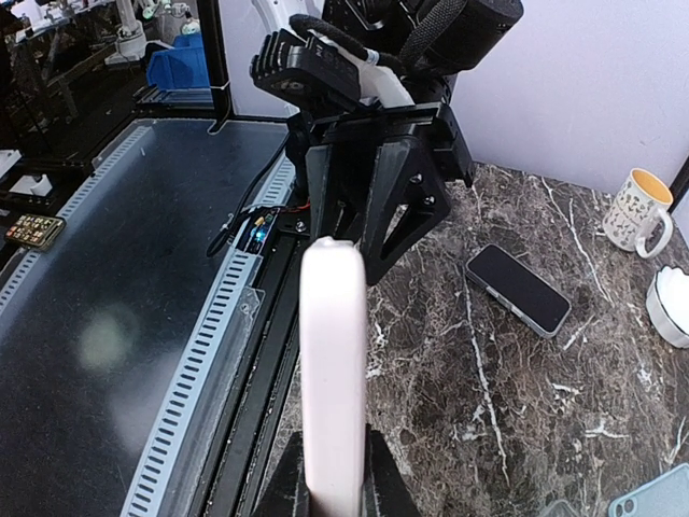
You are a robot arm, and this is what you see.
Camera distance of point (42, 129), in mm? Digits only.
2337
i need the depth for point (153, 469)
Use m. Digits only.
0.299
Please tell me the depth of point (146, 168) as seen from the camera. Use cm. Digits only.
60.7
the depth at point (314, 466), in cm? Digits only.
6.7
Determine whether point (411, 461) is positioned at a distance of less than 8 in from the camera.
no
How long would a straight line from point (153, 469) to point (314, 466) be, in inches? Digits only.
13.3
